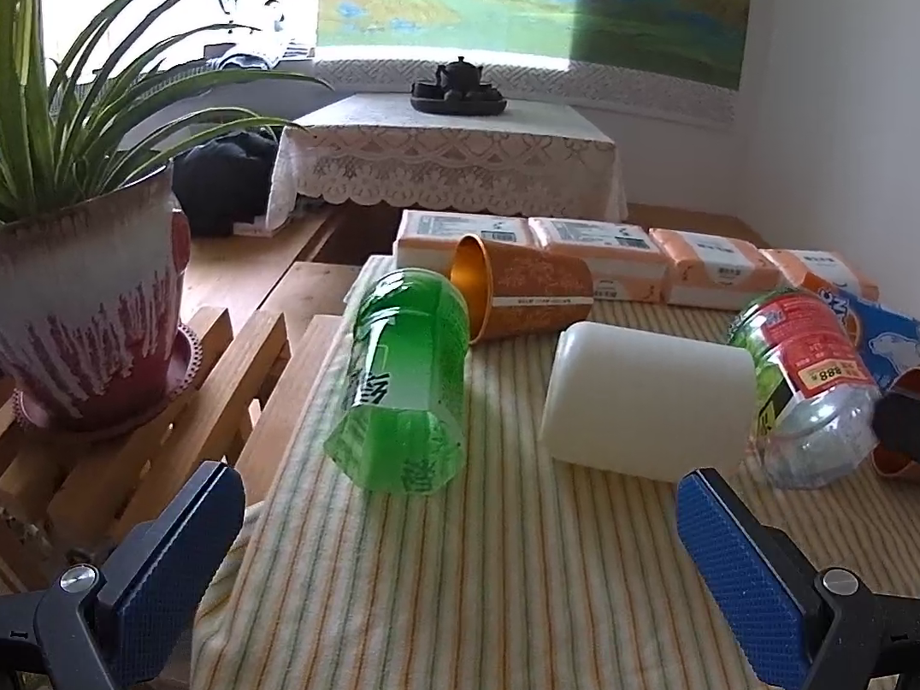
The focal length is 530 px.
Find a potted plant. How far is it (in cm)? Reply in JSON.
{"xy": [74, 274], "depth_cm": 21.1}
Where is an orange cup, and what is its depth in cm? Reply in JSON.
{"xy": [521, 283], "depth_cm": 33.9}
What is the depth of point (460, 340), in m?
0.291
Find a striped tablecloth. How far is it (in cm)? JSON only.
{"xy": [502, 584], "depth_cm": 20.2}
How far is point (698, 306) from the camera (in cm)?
43.6
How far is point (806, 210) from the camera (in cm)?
134.6
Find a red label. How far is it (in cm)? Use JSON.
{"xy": [805, 387], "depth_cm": 22.5}
